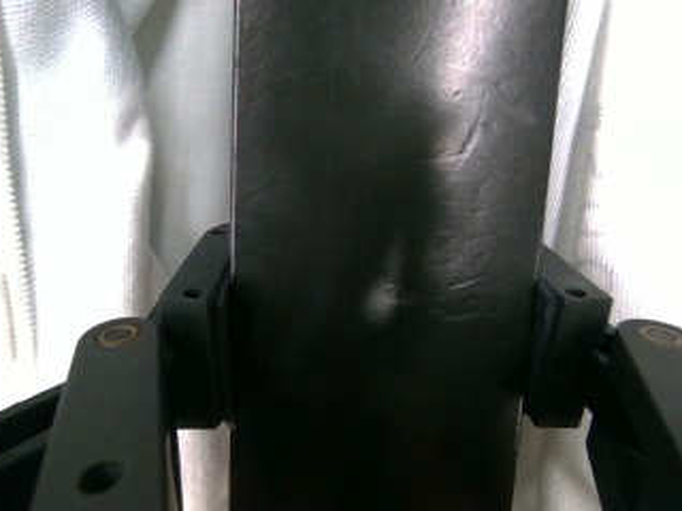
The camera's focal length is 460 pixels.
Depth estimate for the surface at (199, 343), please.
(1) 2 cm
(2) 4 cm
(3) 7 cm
(3)

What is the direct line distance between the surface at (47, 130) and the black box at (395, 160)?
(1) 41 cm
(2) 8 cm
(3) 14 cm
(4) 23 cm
(2)

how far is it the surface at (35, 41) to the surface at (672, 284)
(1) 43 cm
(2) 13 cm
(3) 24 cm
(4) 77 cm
(2)

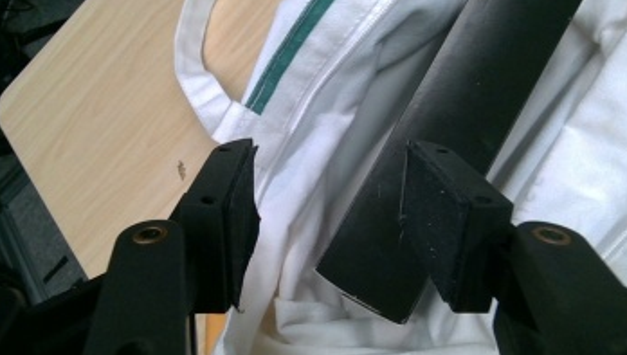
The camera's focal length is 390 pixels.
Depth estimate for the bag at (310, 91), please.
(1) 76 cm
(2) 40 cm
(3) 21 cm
(3)

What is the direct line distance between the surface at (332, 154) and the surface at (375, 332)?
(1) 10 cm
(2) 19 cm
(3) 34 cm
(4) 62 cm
(1)

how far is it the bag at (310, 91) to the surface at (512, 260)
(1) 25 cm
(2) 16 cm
(2)

